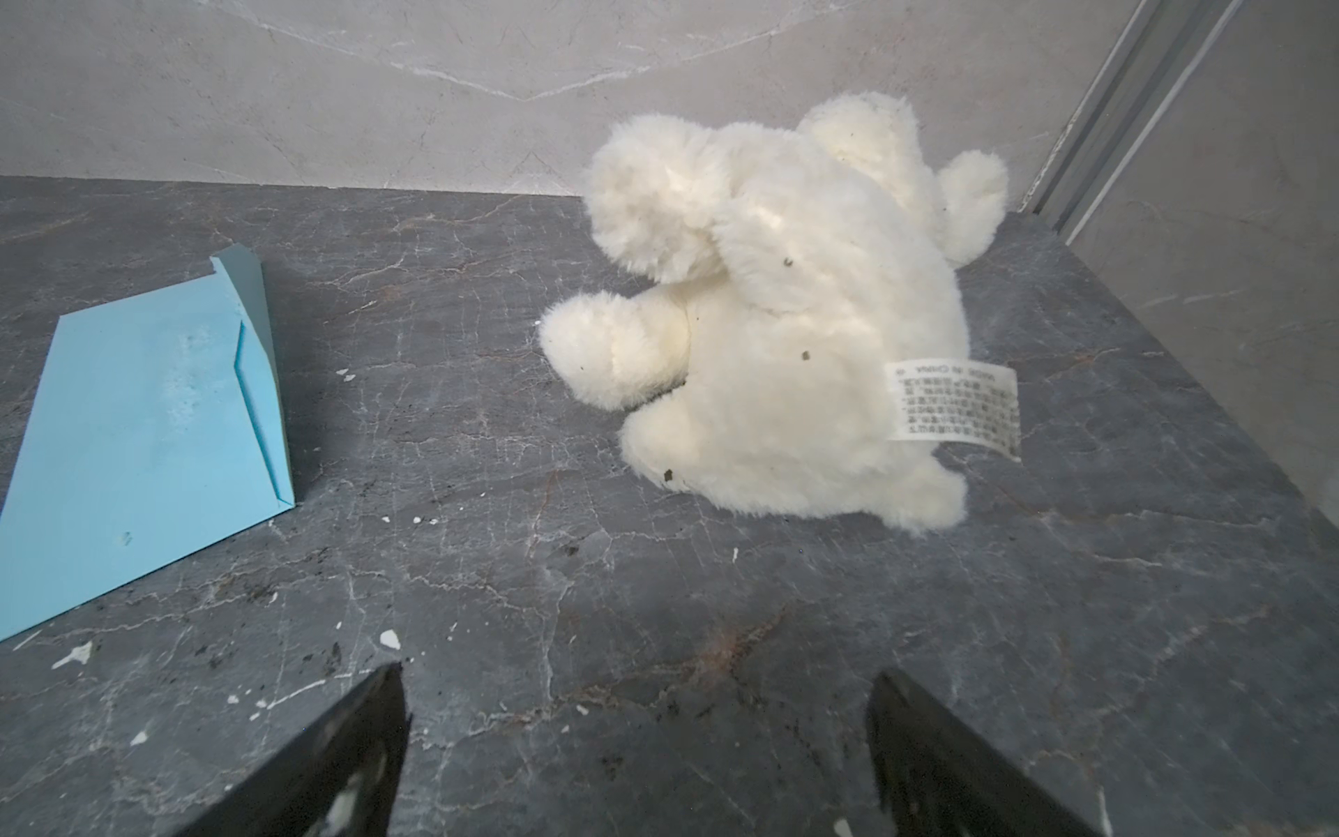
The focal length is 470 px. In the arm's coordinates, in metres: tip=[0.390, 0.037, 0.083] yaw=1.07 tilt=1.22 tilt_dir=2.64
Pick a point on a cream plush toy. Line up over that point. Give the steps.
Cream plush toy: pixel (802, 236)
Spot straight below the gripper: (632, 760)
Error right in the image ≈ 0.047 m
Error up in the image ≈ 0.099 m
Image right, in the arm's axes = (cos(yaw), sin(yaw)) = (cos(1.07), sin(1.07)) = (0.480, 0.877)
Image up, in the arm's axes = (-sin(yaw), cos(yaw)) = (-0.877, 0.480)
Move = error right · image right + error up · image up = 0.047 · (0.480, 0.877) + 0.099 · (-0.877, 0.480) = (-0.064, 0.089) m
Goal = tip + move = (0.390, 0.037) + (-0.064, 0.089) = (0.326, 0.126) m
Distance to move = √((-0.064)² + 0.089²) = 0.110 m
Already lined up (within 0.02 m)? 0.110 ≥ 0.02, so no
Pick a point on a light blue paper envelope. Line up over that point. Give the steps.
Light blue paper envelope: pixel (150, 469)
Spot straight below the gripper: (632, 760)
Error right in the image ≈ -0.225 m
Error up in the image ≈ 0.107 m
Image right, in the arm's axes = (cos(yaw), sin(yaw)) = (cos(1.07), sin(1.07)) = (0.480, 0.877)
Image up, in the arm's axes = (-sin(yaw), cos(yaw)) = (-0.877, 0.480)
Move = error right · image right + error up · image up = -0.225 · (0.480, 0.877) + 0.107 · (-0.877, 0.480) = (-0.202, -0.146) m
Goal = tip + move = (0.390, 0.037) + (-0.202, -0.146) = (0.188, -0.109) m
Distance to move = √((-0.202)² + (-0.146)²) = 0.249 m
Already lined up (within 0.02 m)? 0.249 ≥ 0.02, so no
